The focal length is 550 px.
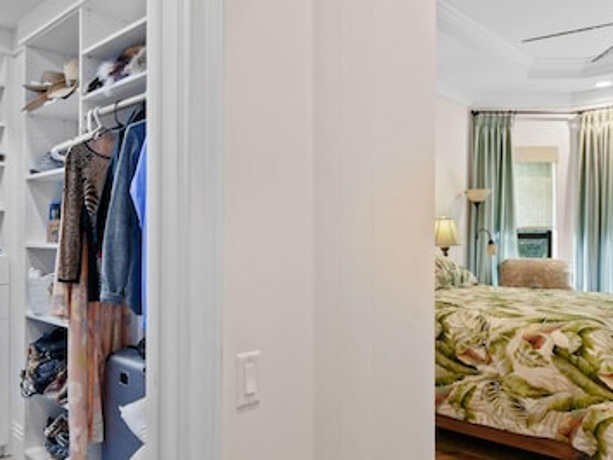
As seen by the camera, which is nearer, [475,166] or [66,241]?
[66,241]

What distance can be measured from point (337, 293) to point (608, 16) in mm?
4352

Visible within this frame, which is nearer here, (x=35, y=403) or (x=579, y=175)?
(x=35, y=403)

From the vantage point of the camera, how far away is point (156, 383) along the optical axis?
1131mm

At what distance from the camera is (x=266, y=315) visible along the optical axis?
4.09 ft

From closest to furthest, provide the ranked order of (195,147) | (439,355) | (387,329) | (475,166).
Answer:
(195,147) < (387,329) < (439,355) < (475,166)

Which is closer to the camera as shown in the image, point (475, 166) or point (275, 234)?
point (275, 234)

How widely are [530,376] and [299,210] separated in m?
2.17

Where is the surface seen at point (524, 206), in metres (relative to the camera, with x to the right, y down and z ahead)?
(2.33, -0.24, 6.53)

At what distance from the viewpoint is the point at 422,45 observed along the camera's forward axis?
66.7 inches

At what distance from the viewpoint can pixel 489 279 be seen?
20.7 ft

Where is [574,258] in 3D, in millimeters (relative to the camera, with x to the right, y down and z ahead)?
(2775, 319, 6394)

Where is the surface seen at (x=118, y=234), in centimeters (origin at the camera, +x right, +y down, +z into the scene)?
(-69, 2, 191)

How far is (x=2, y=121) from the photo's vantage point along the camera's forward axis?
2.85 metres

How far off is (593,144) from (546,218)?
86 cm

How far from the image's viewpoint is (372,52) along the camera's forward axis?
4.83 ft

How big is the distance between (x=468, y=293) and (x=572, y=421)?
1376 mm

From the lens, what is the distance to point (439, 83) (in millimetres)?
5704

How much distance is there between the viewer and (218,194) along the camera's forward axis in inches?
44.4

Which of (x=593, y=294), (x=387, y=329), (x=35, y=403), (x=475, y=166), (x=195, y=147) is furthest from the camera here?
(x=475, y=166)

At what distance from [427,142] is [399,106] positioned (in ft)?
0.62

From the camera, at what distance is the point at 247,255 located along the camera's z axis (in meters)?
1.20

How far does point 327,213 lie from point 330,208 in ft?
0.05
